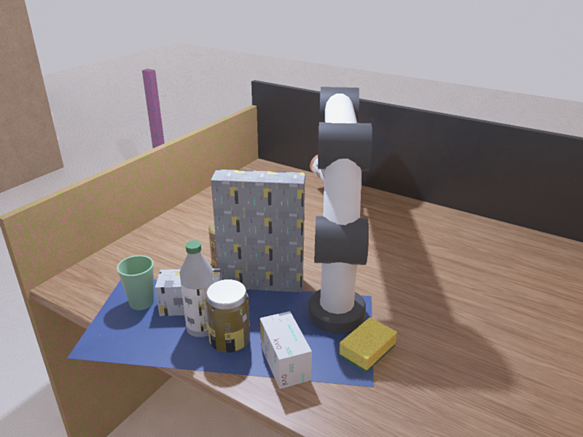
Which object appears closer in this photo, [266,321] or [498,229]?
[266,321]

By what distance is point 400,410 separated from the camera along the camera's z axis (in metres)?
0.921

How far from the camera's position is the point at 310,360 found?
0.952 metres

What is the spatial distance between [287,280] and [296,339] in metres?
0.245

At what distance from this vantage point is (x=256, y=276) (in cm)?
119.9

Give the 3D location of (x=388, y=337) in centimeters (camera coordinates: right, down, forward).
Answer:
(19.3, 23.7, 102.8)

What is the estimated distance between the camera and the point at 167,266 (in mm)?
1305

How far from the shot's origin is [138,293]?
1126 mm

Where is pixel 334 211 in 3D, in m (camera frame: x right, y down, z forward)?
(0.085, -0.014, 1.015)

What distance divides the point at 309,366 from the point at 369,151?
42.4 centimetres

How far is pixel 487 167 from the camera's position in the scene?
1.460m

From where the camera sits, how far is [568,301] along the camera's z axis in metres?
1.189

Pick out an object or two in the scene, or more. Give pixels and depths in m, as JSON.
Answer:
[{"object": "sponge", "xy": [367, 344], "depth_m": 1.010}, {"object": "box", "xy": [286, 349], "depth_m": 0.944}, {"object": "cup", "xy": [139, 282], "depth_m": 1.110}]

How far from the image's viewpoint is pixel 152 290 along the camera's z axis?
45.45 inches

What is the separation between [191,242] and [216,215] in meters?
0.132

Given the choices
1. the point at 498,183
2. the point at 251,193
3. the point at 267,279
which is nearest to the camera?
the point at 251,193

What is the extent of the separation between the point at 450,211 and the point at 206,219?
2.389ft

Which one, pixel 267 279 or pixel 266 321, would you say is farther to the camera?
pixel 267 279
